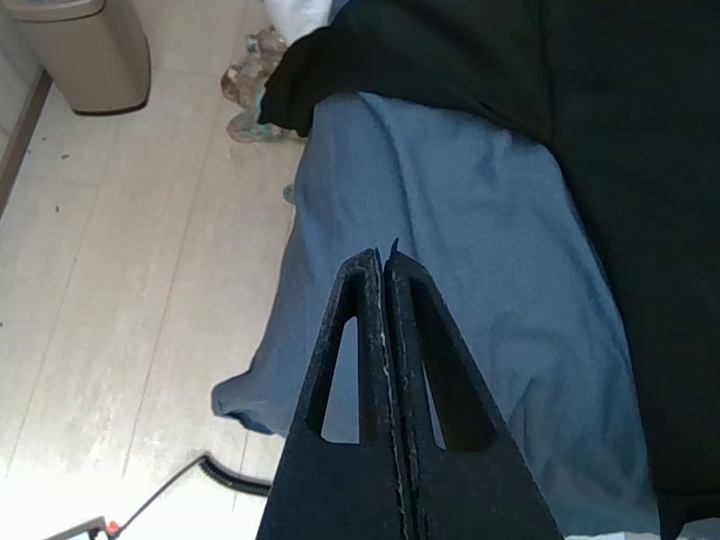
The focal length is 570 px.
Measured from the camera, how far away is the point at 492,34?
0.593m

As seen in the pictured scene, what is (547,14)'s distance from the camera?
1.979 ft

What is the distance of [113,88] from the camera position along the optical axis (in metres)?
1.264

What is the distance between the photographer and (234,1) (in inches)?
55.37

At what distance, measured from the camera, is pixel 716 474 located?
482mm

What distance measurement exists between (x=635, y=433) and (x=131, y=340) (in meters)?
0.930

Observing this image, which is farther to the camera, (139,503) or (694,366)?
(139,503)

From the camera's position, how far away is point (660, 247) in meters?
0.524

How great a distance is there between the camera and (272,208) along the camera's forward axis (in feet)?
4.002

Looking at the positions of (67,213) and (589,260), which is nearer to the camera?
(589,260)

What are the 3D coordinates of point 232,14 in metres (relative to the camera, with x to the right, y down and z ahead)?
(-0.309, -0.620, 1.393)

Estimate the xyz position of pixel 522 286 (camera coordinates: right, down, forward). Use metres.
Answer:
(0.145, 0.015, 0.520)

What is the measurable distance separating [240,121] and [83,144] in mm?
361

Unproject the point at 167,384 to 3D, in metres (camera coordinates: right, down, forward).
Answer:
(-0.373, 0.223, 1.094)

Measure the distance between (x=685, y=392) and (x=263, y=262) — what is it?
84.1 cm

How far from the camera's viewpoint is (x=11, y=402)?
108.3cm

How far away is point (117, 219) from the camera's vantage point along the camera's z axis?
47.64 inches

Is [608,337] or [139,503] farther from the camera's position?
[139,503]

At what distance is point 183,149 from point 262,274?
0.351 m

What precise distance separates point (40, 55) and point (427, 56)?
95.1 centimetres

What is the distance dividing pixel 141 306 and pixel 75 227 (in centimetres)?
24.1
